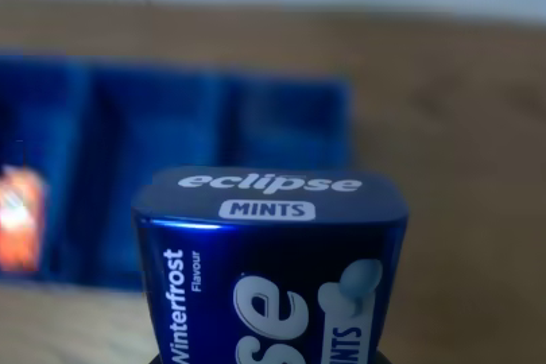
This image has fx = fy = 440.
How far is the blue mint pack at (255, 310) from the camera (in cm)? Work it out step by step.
Physical size ≈ 3.2 cm
Edge pixels: (151, 310), (386, 310)
Size in the image = 386 - 151 = 235 px
Depth = focal length * physical size / size in the image = 440 * 3.2 / 235 = 6.0 cm
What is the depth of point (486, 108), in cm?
39.8
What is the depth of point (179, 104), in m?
0.363
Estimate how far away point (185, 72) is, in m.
0.318
